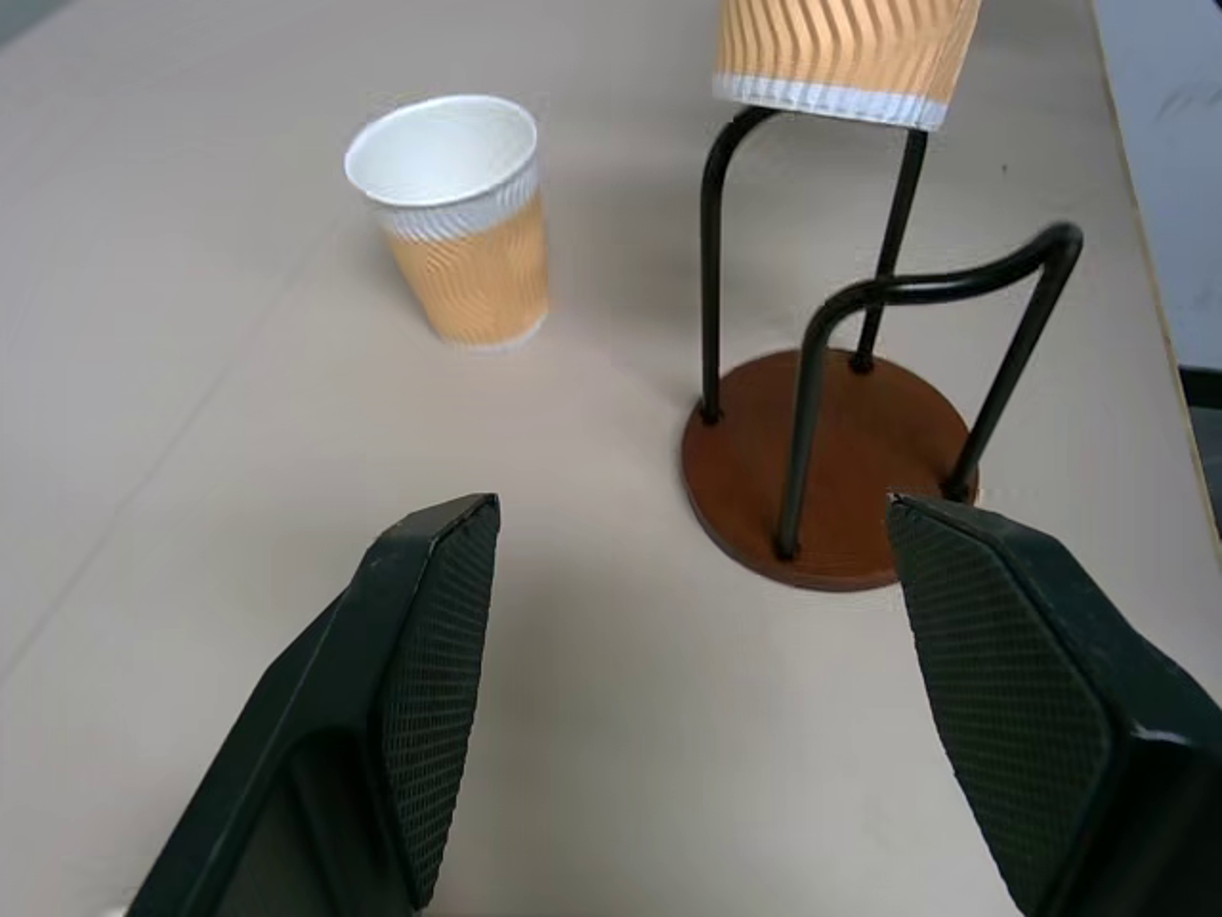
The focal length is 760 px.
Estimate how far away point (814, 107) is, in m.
0.17
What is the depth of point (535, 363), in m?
0.33
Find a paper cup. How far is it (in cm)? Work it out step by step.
Location: (447, 167)
Edges: (436, 99), (458, 345)
Size in pixels = √((458 − 436)² + (345 − 99)²) = 247 px
Actual size ≈ 10.1 cm
Distance from the camera = focal length × actual size / size in pixels = 760 × 10.1 / 247 = 31.1 cm
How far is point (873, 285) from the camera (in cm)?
17.3
